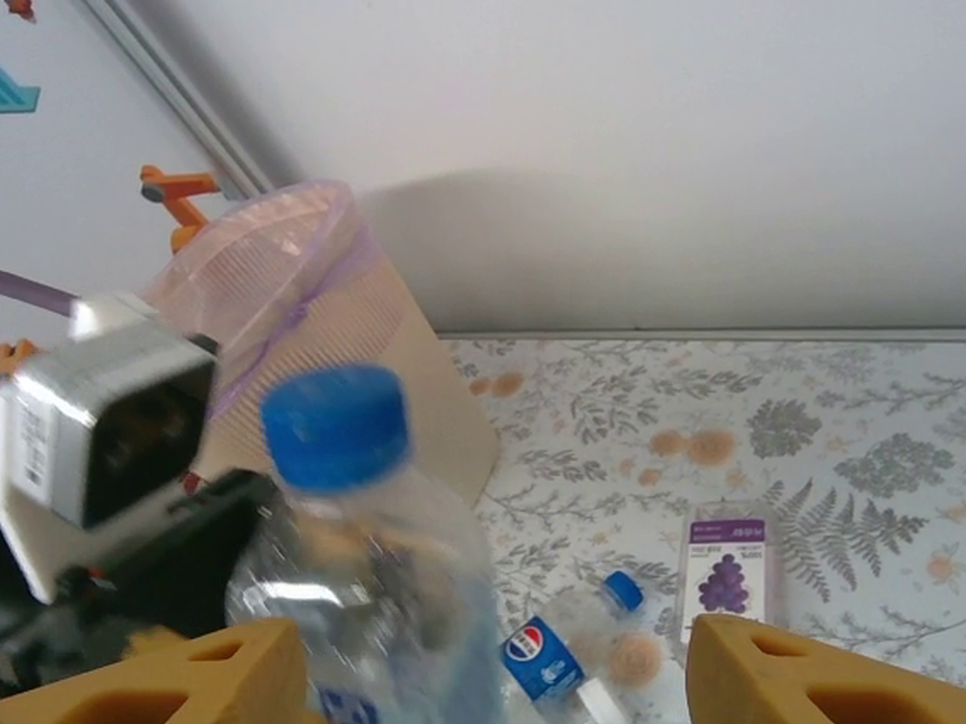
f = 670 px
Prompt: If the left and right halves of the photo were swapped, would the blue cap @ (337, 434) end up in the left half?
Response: No

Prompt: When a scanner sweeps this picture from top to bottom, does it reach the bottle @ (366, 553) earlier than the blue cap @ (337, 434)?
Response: No

